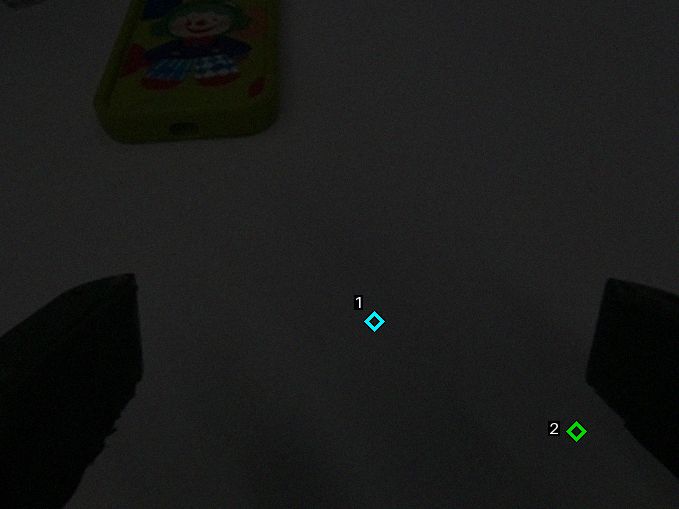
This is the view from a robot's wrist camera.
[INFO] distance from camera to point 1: 14.1 cm
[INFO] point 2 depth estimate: 12.2 cm
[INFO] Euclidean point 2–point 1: 6.0 cm
